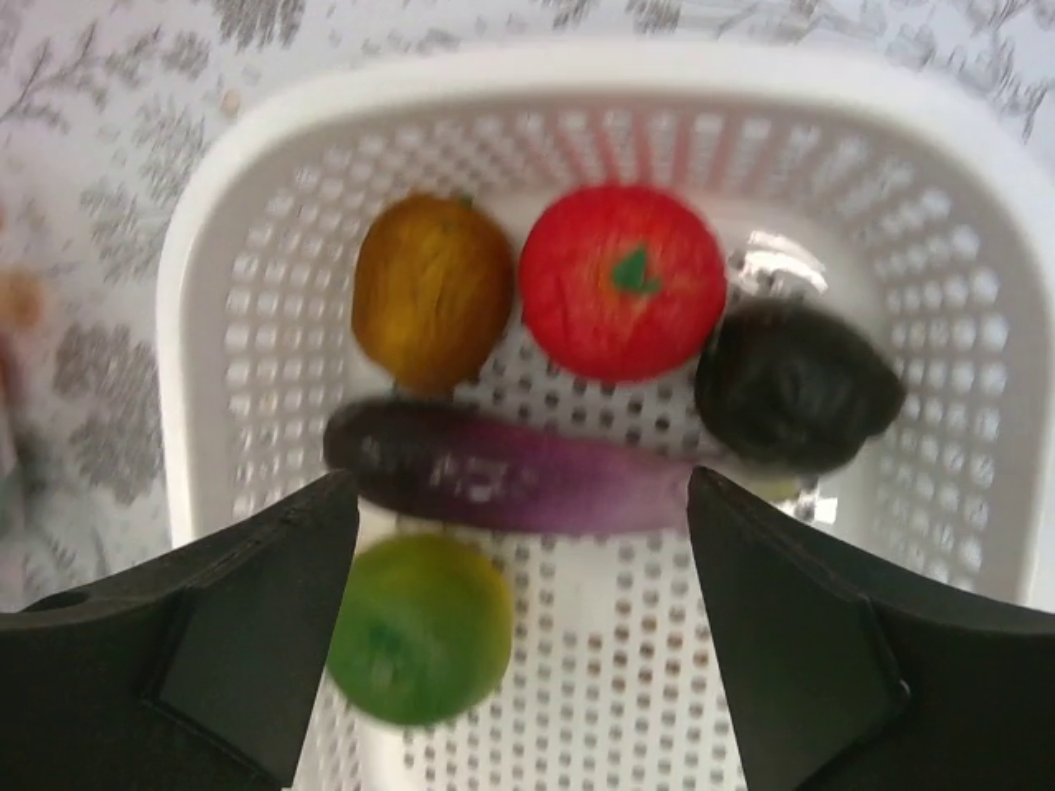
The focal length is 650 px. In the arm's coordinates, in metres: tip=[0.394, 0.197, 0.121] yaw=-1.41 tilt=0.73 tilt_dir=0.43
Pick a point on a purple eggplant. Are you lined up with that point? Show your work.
Purple eggplant: at (426, 460)
Where the gripper would land if it went straight down: (590, 407)
Gap right in the picture ≈ -0.051 m
Gap up in the picture ≈ -0.013 m
Picture right, in the arm's axes = (cos(yaw), sin(yaw)) = (cos(-1.41), sin(-1.41)) = (0.160, -0.987)
Picture up, in the arm's axes = (-sin(yaw), cos(yaw)) = (0.987, 0.160)
Move = gap right × picture right + gap up × picture up = -0.051 × (0.160, -0.987) + (-0.013) × (0.987, 0.160) = (-0.021, 0.048) m
New position = tip + move = (0.394, 0.197) + (-0.021, 0.048) = (0.373, 0.245) m
Length of the move = √((-0.021)² + 0.048²) = 0.052 m
Lined up (within 0.02 m)? 0.052 ≥ 0.02, so no
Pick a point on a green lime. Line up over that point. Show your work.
Green lime: at (422, 635)
Where the gripper would land if it went straight down: (590, 407)
Gap right in the picture ≈ -0.049 m
Gap up in the picture ≈ -0.072 m
Picture right, in the arm's axes = (cos(yaw), sin(yaw)) = (cos(-1.41), sin(-1.41)) = (0.160, -0.987)
Picture up, in the arm's axes = (-sin(yaw), cos(yaw)) = (0.987, 0.160)
Move = gap right × picture right + gap up × picture up = -0.049 × (0.160, -0.987) + (-0.072) × (0.987, 0.160) = (-0.079, 0.037) m
New position = tip + move = (0.394, 0.197) + (-0.079, 0.037) = (0.315, 0.234) m
Length of the move = √((-0.079)² + 0.037²) = 0.087 m
Already lined up (within 0.02 m)? 0.087 ≥ 0.02, so no
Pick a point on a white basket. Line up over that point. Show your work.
White basket: at (844, 155)
Where the gripper would land if it went straight down: (590, 407)
Gap right in the picture ≈ 0.071 m
Gap up in the picture ≈ 0.077 m
Picture right, in the arm's axes = (cos(yaw), sin(yaw)) = (cos(-1.41), sin(-1.41)) = (0.160, -0.987)
Picture up, in the arm's axes = (-sin(yaw), cos(yaw)) = (0.987, 0.160)
Move = gap right × picture right + gap up × picture up = 0.071 × (0.160, -0.987) + 0.077 × (0.987, 0.160) = (0.087, -0.058) m
New position = tip + move = (0.394, 0.197) + (0.087, -0.058) = (0.481, 0.139) m
Length of the move = √(0.087² + (-0.058)²) = 0.105 m
Already lined up (within 0.02 m)? 0.105 ≥ 0.02, so no
